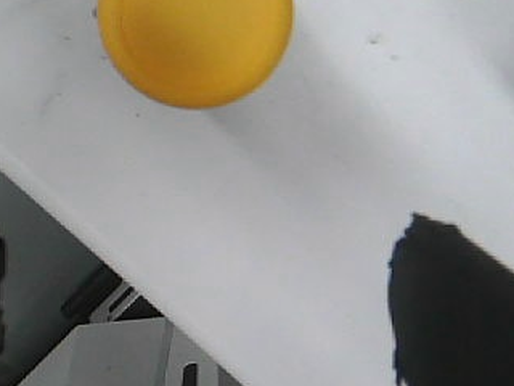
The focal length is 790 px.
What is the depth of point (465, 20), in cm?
23.1
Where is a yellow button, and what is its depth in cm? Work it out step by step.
Position in the image: (195, 7)
Edge pixels: (98, 8), (291, 8)
Apparent size = 291 - 98 = 193 px
True size ≈ 3.7 cm
Distance = focal length × true size / apparent size = 790 × 3.7 / 193 = 15.1 cm
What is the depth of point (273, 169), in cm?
23.9
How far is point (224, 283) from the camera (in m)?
0.247
